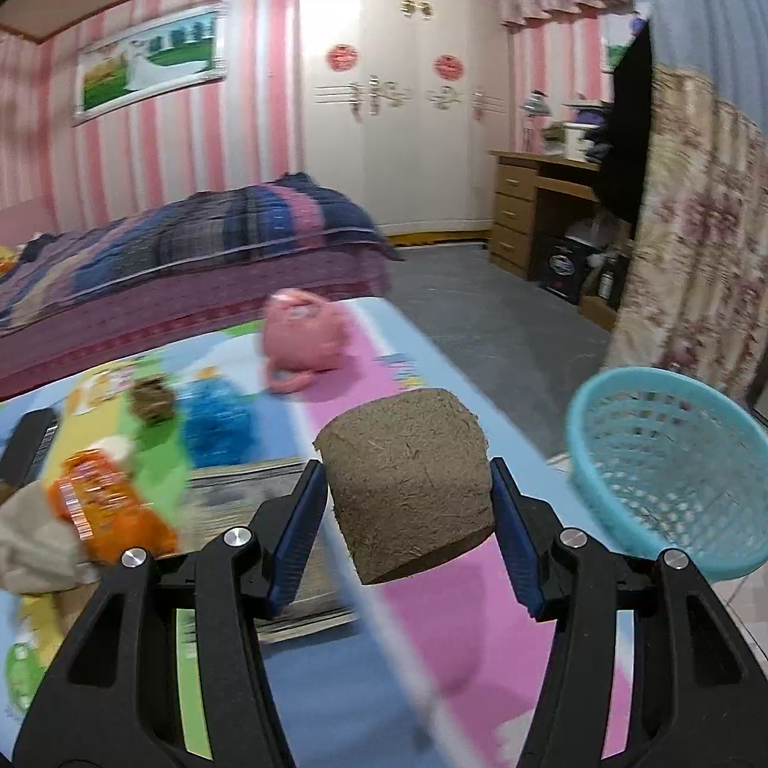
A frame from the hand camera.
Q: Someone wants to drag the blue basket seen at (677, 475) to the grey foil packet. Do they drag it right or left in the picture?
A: left
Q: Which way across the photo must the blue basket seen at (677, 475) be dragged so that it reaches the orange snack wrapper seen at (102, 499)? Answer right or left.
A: left
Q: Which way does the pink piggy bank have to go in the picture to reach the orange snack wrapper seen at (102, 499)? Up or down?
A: down
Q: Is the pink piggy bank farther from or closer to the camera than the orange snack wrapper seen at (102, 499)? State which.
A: farther
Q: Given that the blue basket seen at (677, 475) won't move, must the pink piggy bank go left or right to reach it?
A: right
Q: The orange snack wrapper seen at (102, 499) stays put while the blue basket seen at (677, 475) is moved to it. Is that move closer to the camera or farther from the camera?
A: closer
